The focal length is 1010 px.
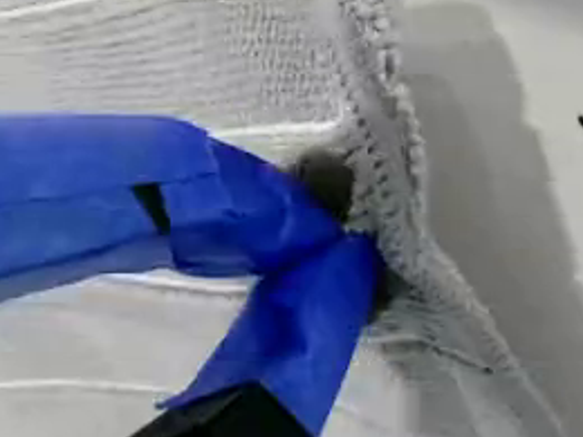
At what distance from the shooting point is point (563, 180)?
0.529 feet

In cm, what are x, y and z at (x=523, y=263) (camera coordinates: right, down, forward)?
(3.9, 0.8, 16.8)

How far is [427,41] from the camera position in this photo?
0.17 metres

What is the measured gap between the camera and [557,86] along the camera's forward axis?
158mm

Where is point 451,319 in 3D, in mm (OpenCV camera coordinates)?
(25, 16, 160)

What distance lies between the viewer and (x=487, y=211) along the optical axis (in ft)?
0.56

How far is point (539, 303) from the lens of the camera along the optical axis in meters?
0.17

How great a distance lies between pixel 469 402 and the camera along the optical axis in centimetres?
16.4

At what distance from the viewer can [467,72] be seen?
6.51 inches

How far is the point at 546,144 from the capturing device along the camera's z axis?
6.35 inches

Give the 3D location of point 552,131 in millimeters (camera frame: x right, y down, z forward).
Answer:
(42, -14, 160)

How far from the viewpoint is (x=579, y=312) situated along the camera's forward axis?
16.5 centimetres
